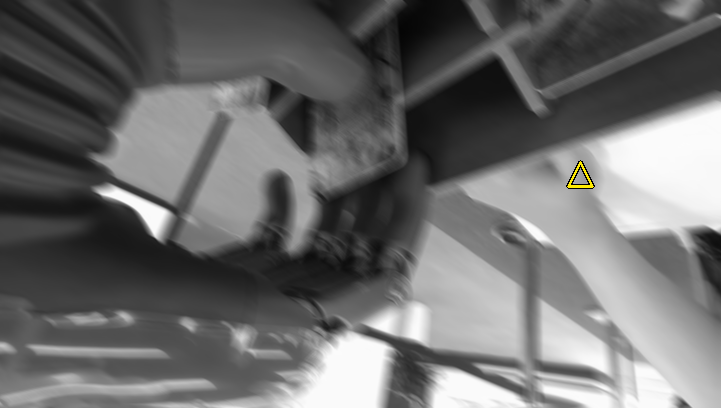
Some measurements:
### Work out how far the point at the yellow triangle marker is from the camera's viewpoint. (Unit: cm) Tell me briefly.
Around 32.8 cm.

